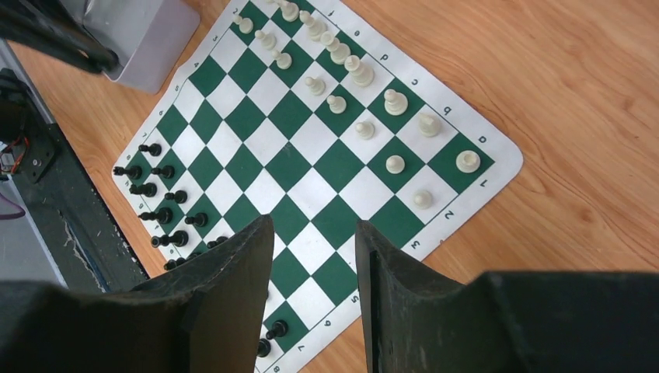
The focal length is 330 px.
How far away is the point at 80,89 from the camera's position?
0.46 metres

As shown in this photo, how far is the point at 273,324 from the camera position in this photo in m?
0.32

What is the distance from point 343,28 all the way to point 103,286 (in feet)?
1.38

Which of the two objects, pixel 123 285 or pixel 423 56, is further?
pixel 123 285

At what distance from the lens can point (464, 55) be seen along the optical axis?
0.28 metres

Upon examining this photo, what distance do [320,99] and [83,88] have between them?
36.5cm

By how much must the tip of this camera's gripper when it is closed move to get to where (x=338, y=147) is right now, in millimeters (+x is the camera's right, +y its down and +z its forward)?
(17, -53, 162)

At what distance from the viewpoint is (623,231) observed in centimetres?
23.0

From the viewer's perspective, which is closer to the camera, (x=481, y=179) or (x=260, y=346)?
(x=481, y=179)

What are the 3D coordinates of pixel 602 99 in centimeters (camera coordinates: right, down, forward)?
(20.0, -6.2, 23.8)

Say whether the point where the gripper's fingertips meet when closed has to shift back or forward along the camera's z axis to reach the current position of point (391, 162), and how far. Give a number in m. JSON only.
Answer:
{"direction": "forward", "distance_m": 0.137}

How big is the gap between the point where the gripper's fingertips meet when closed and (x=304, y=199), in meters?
0.17

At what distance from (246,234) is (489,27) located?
0.26 m

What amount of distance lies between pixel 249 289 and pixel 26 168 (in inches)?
22.58

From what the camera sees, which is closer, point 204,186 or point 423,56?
point 423,56

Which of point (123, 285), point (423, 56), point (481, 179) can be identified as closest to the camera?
point (481, 179)

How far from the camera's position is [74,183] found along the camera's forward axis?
45.5 cm

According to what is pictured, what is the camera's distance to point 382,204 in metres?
0.29

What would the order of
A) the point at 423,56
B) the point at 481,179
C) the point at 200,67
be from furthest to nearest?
the point at 200,67
the point at 423,56
the point at 481,179

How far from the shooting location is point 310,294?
31.5 cm

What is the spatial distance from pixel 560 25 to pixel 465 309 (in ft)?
0.98

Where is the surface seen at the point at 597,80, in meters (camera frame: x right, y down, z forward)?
(0.197, -0.076, 0.240)

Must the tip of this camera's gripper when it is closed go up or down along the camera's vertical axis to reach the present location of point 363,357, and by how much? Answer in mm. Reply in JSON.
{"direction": "down", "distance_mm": 136}

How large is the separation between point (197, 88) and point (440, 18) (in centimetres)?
26.5

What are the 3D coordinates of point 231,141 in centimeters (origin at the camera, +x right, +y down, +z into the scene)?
(-10.2, -4.6, 35.7)

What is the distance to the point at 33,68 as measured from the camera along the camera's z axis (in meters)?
0.51

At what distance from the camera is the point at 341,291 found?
0.30 meters
